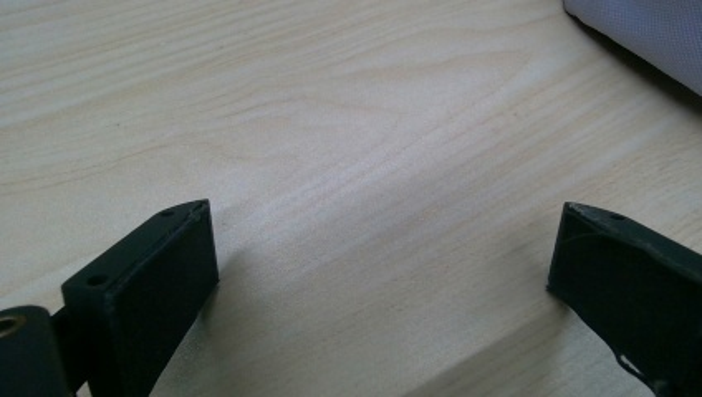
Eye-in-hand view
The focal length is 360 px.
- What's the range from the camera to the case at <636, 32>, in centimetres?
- 12.0 cm
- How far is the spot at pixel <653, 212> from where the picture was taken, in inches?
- 4.1 in
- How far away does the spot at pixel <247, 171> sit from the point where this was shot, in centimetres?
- 11.3 cm
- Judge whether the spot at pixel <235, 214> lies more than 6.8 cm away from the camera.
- yes
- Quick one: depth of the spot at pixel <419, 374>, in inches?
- 3.4 in
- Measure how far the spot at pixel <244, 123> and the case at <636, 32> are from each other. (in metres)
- 0.136 m
